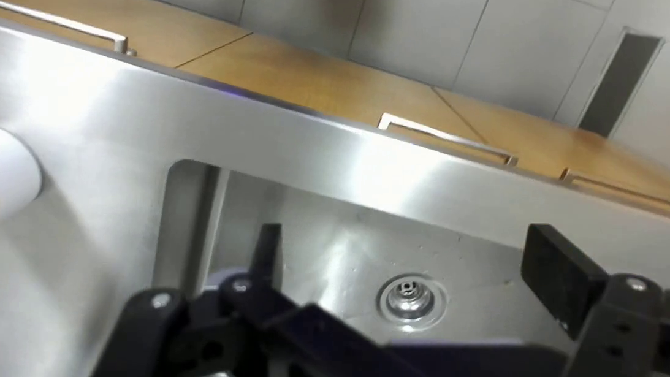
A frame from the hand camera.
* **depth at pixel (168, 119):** 43.4 cm
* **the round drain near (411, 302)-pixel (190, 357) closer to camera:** pixel (190, 357)
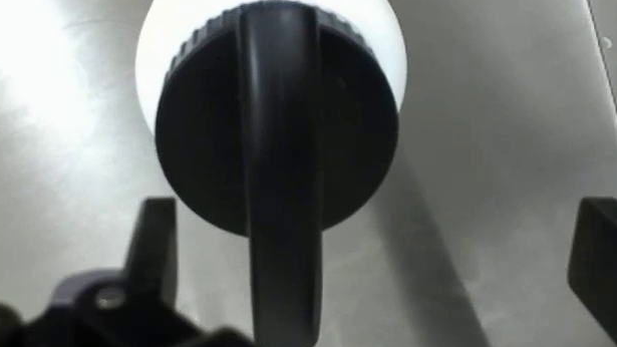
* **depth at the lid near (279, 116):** 15.3 cm
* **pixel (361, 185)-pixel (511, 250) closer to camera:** pixel (361, 185)
